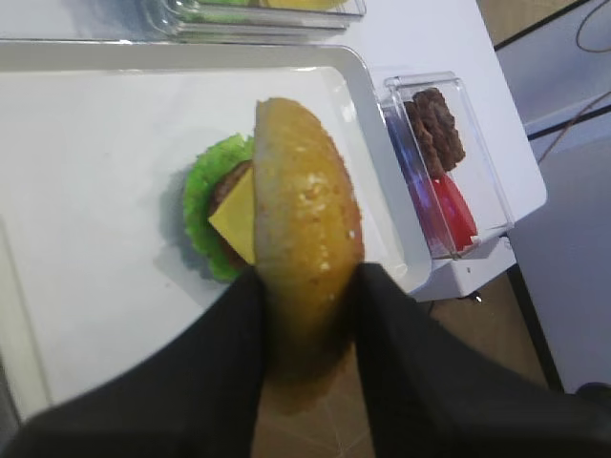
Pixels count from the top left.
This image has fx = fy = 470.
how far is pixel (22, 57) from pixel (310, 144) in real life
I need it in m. ~0.257 metres
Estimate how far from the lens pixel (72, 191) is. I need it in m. ~0.296 metres
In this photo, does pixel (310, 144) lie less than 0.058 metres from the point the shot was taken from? No
